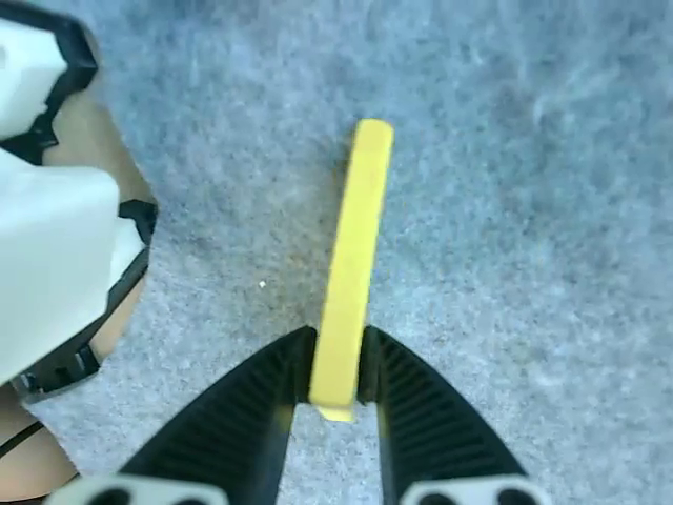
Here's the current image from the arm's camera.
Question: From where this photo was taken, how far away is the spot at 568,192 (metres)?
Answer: 0.118 metres

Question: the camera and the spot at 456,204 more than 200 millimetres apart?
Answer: no

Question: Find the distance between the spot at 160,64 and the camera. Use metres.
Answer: 0.123 metres

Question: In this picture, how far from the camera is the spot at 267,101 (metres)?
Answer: 0.122 metres

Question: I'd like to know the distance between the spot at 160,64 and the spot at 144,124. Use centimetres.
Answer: 1.7 centimetres

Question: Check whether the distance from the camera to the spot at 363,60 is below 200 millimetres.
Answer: yes

